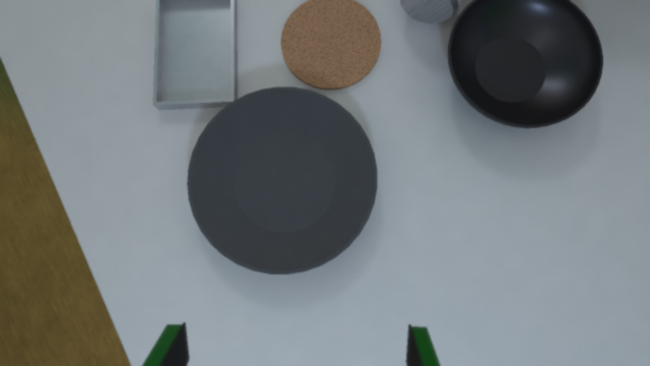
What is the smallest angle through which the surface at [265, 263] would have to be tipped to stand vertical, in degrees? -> about 55 deg
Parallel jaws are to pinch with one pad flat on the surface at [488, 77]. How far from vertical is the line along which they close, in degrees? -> about 0 deg
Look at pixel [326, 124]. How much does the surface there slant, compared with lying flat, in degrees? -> about 35 deg
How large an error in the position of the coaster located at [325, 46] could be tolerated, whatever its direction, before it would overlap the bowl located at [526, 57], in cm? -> about 6 cm
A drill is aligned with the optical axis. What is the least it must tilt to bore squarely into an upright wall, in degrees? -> about 80 deg
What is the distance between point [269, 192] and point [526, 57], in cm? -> about 27 cm
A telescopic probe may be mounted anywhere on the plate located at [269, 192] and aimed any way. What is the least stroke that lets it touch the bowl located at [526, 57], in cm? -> about 9 cm
